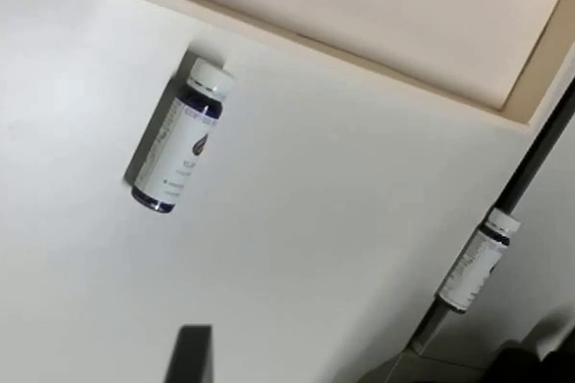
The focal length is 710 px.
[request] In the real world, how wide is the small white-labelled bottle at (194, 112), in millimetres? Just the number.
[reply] 24
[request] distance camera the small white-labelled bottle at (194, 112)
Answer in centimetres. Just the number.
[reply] 34.8
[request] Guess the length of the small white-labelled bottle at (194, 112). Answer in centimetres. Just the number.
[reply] 7.9
